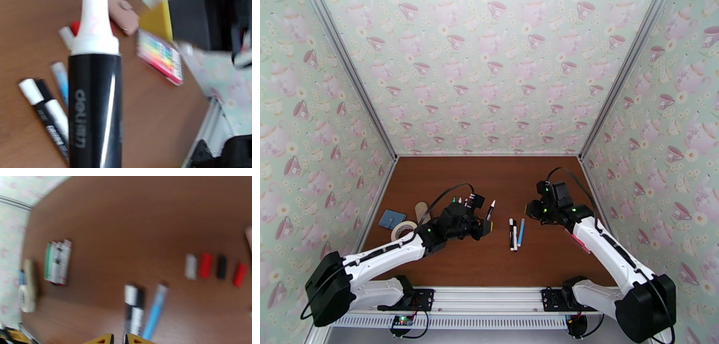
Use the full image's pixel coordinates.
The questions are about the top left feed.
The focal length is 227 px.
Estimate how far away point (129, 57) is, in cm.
42.8
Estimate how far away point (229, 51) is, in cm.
15.7
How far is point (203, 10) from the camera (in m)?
0.158
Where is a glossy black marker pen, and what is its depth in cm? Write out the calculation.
Position in the image: (94, 131)
Edges: (68, 105), (121, 105)
Size in pixels = 121 - 68 = 53 px
Actual size ≈ 1.3 cm
Distance from the camera = focal length * actual size / size in pixels = 227 * 1.3 / 53 = 5.6 cm
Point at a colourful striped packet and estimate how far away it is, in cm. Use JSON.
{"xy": [159, 57], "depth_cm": 47.4}
